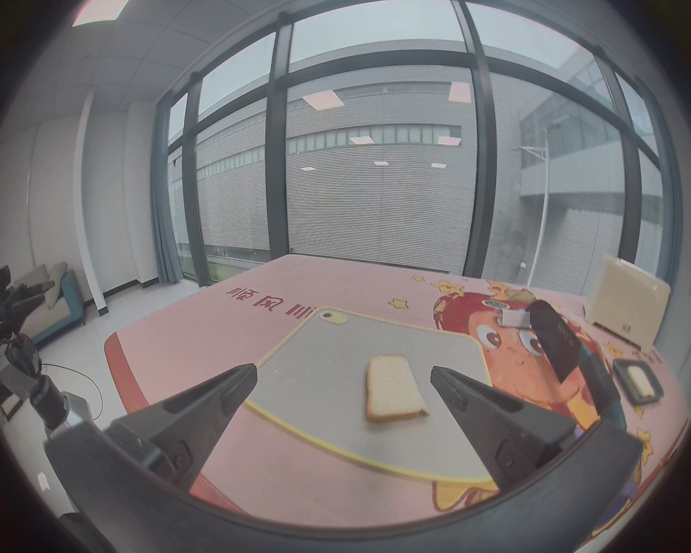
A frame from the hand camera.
Question: Point (x=448, y=336) is how far from the camera, in centimeters? Return JSON.
Answer: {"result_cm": 25.0}

Question: Of the two, point (x=488, y=188) and the bread near (x=392, y=389), which is closest to the camera? Return JSON.
Answer: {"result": "bread near (x=392, y=389)"}

Question: which is deeper point (x=254, y=131) or point (x=394, y=386)
Return JSON.
Answer: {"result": "point (x=254, y=131)"}

